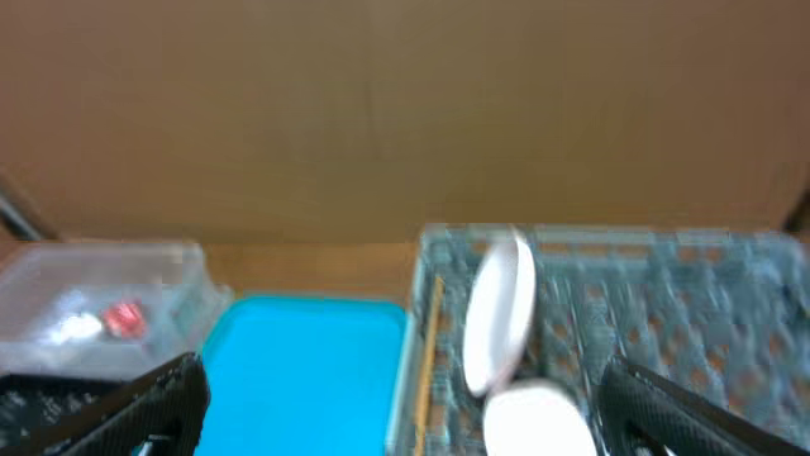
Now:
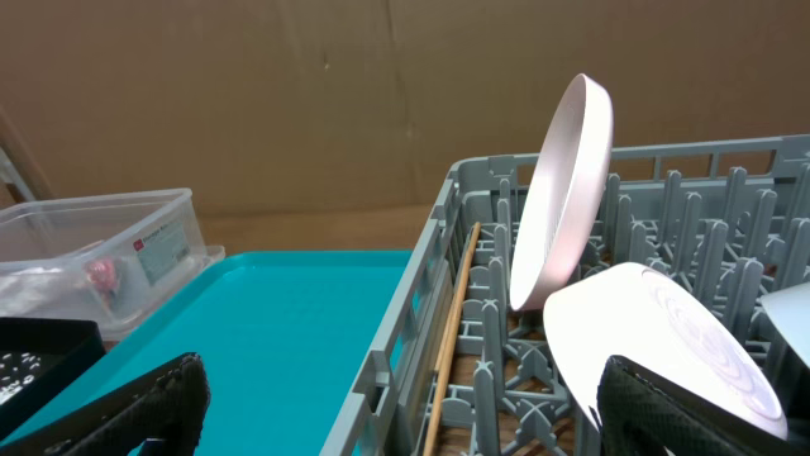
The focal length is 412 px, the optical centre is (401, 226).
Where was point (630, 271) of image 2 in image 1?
[534, 392]
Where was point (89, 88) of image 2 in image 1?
[73, 131]
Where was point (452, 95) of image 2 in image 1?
[420, 162]
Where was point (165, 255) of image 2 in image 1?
[190, 311]
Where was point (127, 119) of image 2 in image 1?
[116, 160]
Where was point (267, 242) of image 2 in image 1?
[266, 278]
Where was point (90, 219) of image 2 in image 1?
[104, 265]
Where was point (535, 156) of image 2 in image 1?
[486, 235]
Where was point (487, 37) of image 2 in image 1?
[451, 122]
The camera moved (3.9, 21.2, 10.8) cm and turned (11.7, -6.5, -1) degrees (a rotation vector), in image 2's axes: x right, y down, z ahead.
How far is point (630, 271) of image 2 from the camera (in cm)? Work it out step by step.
In image 1: (534, 392)
Lens distortion: small
Corrected for the turn = (534, 392) rotated by (-11.7, 6.5, 1) degrees = (603, 515)
Shift in y = 515 - 271 = 244 px
Pixels from centre = 515 - 226 = 289 px
Depth = (focal length × move down - pixels from centre × move ahead) / shift = (412 × 21.2 - 289 × 10.8) / 244 = (8734.4 - 3121.2) / 244 = 5613.2 / 244 = 23.0 cm
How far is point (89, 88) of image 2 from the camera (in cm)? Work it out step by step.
In image 1: (73, 131)
Lens distortion: small
Corrected for the turn = (73, 131) rotated by (-11.7, 6.5, 1) degrees = (151, 216)
Shift in y = 216 - 88 = 128 px
Pixels from centre = 216 - 226 = -10 px
Depth = (focal length × move down - pixels from centre × move ahead) / shift = (412 × 21.2 - (-10) × 10.8) / 128 = (8734.4 - (-108)) / 128 = 8842.4 / 128 = 69.1 cm
